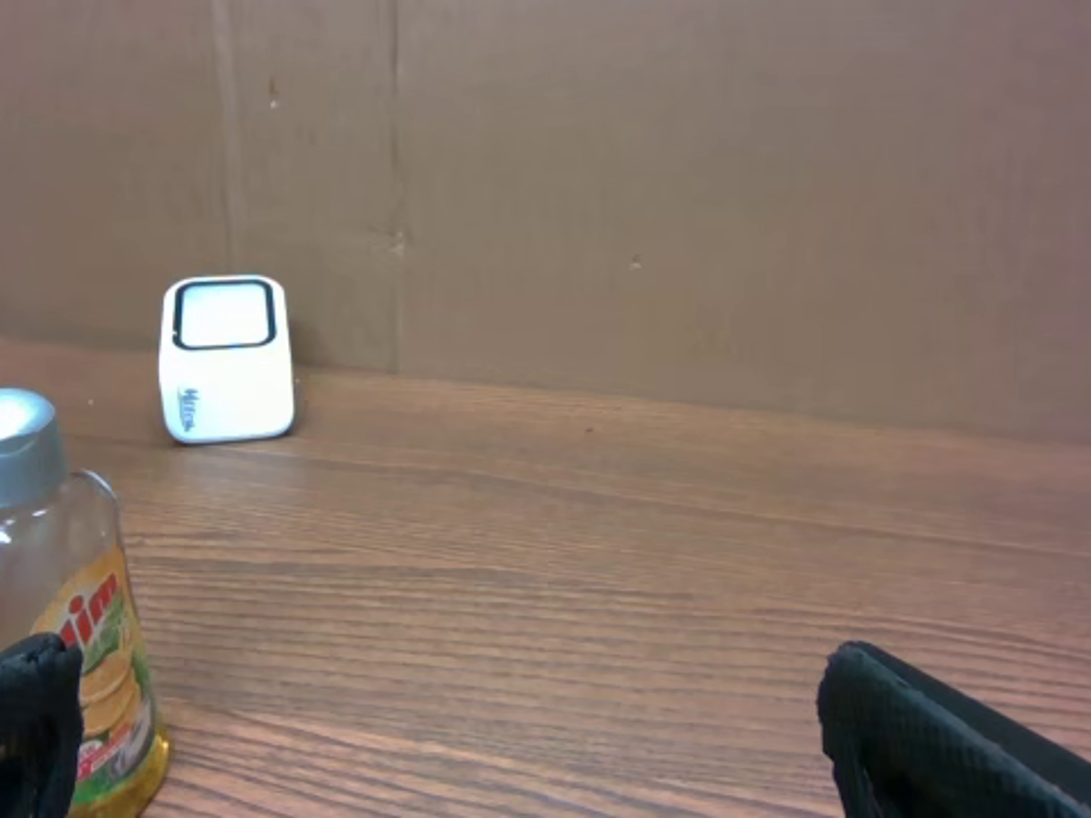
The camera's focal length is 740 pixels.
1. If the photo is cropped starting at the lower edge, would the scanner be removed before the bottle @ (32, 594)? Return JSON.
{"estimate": "no"}
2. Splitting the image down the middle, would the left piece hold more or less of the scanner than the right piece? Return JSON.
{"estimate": "more"}
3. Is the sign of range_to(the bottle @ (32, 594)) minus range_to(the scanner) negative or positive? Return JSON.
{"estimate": "negative"}
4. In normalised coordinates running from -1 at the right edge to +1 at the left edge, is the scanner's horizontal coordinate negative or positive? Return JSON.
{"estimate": "positive"}
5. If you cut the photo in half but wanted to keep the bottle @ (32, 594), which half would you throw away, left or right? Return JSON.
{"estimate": "right"}
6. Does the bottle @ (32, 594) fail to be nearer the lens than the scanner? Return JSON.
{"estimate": "no"}
